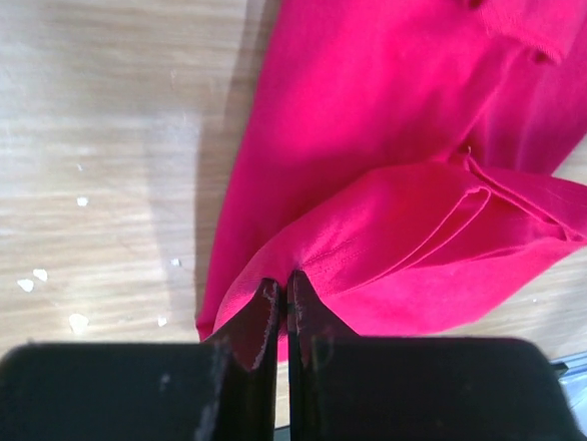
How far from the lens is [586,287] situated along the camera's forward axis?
41.2 centimetres

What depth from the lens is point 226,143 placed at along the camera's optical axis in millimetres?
180

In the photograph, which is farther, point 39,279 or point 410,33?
point 39,279

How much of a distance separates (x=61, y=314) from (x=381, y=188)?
188 millimetres

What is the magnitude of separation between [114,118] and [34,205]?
0.185 ft

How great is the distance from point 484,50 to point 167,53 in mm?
138

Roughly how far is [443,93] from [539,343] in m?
0.44

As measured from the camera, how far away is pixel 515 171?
198 millimetres

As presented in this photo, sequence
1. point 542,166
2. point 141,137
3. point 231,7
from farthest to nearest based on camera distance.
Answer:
point 542,166 → point 141,137 → point 231,7

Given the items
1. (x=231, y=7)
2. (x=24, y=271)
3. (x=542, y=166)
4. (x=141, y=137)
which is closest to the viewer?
(x=231, y=7)

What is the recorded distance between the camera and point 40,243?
0.610 feet

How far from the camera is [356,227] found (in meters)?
0.17

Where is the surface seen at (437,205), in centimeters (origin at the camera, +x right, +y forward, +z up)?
(6.6, 17.9, 0.7)

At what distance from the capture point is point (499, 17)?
0.16 metres

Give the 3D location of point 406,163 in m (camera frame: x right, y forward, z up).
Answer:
(0.058, 0.204, 0.029)

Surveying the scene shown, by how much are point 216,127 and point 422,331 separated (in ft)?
0.65

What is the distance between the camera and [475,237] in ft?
0.67

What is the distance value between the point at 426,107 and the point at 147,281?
17.4cm

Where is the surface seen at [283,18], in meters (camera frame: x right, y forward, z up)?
(-0.004, 0.148, 0.076)

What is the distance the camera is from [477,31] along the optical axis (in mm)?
169

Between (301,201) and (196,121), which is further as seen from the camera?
(301,201)

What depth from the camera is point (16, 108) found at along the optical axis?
14.5 centimetres

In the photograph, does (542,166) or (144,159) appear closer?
(144,159)
